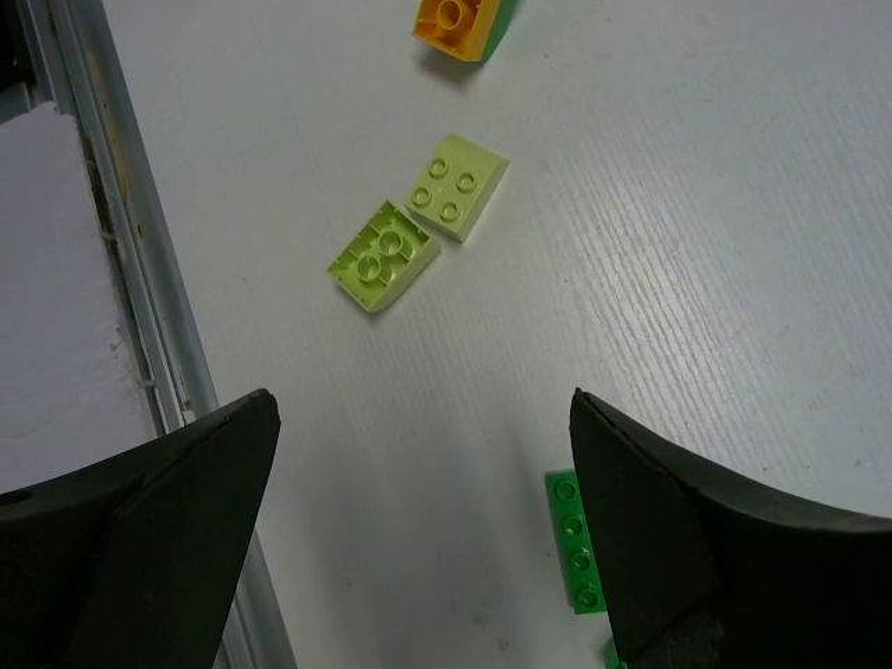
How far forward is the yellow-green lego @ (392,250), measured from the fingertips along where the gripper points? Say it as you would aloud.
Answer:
Five inches.
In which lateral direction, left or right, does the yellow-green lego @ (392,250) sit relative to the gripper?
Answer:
Left.
